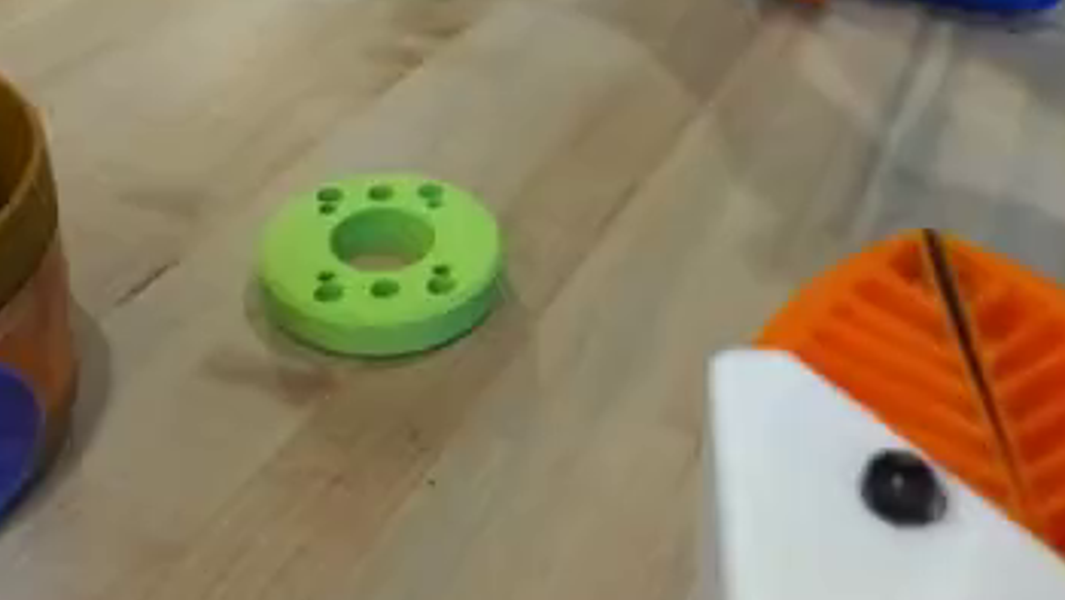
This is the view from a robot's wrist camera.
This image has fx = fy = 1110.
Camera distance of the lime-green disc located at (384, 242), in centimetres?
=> About 42.7 cm
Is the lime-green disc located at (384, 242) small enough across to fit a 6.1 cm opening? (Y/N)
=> N
